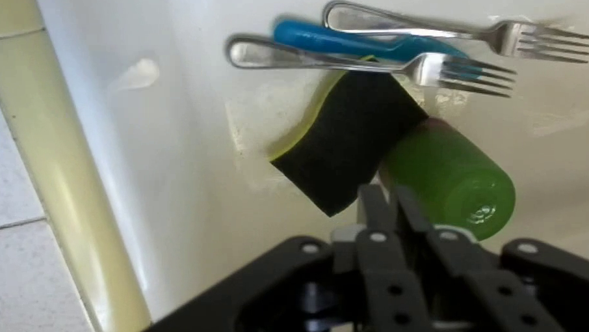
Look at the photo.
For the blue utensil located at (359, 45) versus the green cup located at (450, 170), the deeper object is the blue utensil.
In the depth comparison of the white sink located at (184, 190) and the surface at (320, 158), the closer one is the white sink located at (184, 190).
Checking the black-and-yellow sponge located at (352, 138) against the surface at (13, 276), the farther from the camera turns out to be the black-and-yellow sponge located at (352, 138).
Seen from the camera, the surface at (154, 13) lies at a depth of 0.30 m.
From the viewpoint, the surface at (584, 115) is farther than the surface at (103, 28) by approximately 0.18 m.
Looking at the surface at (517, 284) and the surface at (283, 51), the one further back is the surface at (283, 51).
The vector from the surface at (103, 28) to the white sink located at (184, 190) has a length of 0.12 m.
